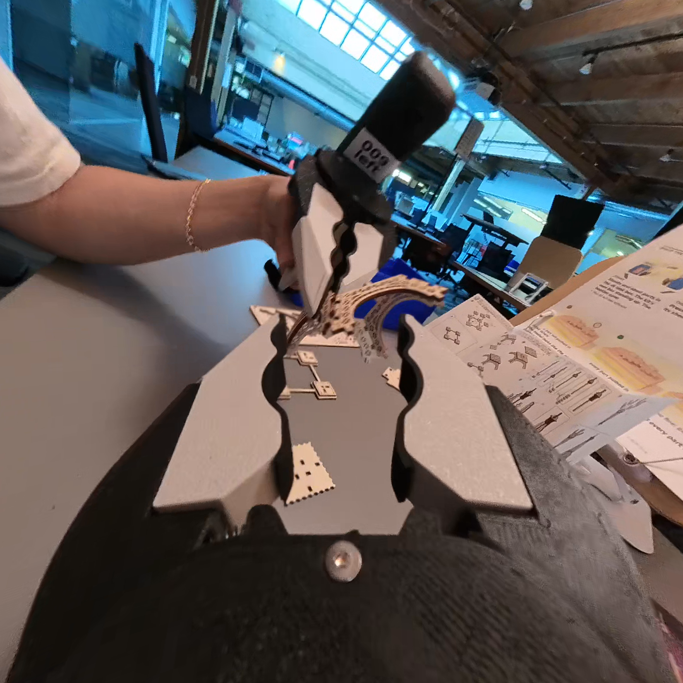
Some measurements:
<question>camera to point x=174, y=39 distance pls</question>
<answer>4.420 m</answer>
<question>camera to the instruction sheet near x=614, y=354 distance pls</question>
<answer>0.385 m</answer>
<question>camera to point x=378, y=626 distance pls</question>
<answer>0.043 m</answer>
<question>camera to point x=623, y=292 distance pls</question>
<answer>0.427 m</answer>
